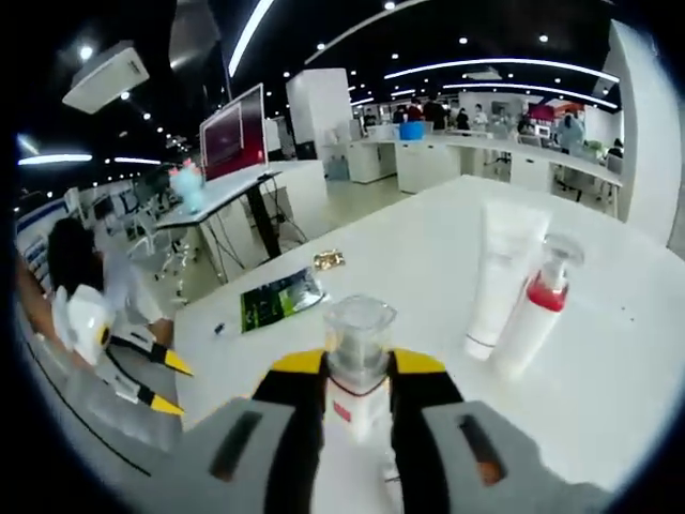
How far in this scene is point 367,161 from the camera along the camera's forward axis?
359.7 centimetres

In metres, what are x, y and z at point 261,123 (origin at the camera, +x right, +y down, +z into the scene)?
(-0.240, -0.318, 0.459)

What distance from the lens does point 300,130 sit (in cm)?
437.1

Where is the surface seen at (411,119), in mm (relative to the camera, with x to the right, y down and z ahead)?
(1182, -2899, 4247)

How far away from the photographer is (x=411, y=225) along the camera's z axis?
54.3cm

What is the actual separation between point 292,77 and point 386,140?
299.6 centimetres

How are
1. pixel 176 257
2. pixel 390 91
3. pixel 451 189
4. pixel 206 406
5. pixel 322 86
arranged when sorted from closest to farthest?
pixel 206 406 < pixel 451 189 < pixel 176 257 < pixel 322 86 < pixel 390 91

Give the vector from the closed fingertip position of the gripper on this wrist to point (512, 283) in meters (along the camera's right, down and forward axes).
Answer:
(0.117, -0.028, 0.027)

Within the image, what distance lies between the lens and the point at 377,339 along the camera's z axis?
9.1 cm

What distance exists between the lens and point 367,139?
10.984 feet

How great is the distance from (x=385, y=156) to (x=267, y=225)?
11.459 feet

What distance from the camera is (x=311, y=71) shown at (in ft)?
11.379

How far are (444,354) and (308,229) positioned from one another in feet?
6.492

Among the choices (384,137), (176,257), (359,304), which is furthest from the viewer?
(384,137)

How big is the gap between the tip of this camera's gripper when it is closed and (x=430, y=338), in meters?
0.167

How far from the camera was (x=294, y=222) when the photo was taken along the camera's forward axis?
1.993m

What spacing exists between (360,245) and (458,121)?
5522 millimetres

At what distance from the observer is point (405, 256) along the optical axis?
1.418 ft

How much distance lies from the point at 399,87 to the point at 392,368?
643.2 centimetres

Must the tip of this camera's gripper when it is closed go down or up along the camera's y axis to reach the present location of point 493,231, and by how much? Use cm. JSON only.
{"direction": "up", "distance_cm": 7.0}

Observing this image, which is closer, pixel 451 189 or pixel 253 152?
pixel 253 152

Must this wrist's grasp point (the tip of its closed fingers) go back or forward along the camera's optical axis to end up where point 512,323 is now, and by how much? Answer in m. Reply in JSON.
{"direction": "forward", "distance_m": 0.035}

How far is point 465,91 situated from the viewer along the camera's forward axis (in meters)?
4.081

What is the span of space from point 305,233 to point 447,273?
1.864 meters

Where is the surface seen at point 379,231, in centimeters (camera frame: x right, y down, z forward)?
(5.2, -4.6, 53.9)

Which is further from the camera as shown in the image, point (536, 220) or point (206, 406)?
point (206, 406)

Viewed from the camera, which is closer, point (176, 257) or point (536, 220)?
point (536, 220)
